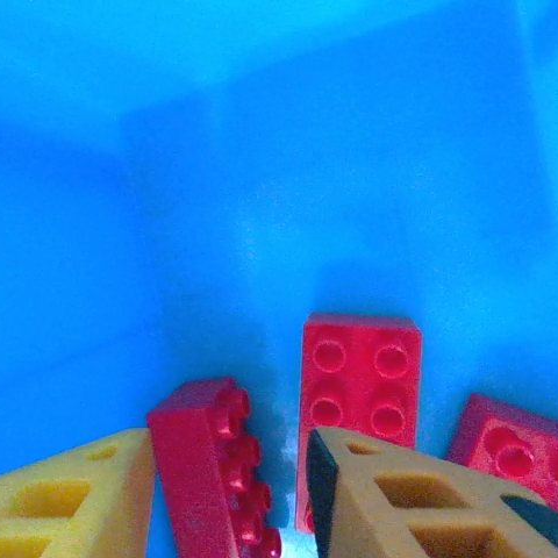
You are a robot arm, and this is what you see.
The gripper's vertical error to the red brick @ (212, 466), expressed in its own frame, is 3 centimeters down.
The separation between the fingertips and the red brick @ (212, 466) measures 4 centimeters.
